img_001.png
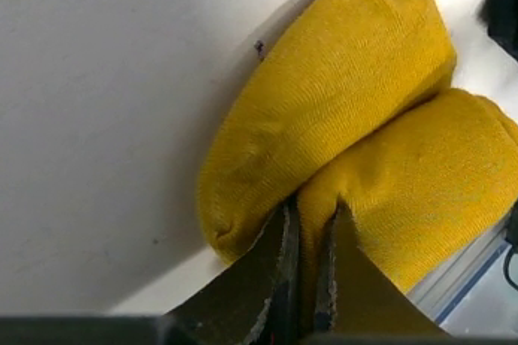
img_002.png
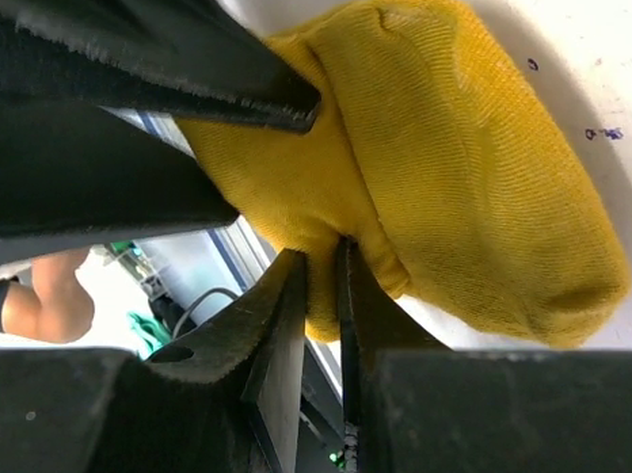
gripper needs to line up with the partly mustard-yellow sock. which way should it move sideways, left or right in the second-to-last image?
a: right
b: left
a
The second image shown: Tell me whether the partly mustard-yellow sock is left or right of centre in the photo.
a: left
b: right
b
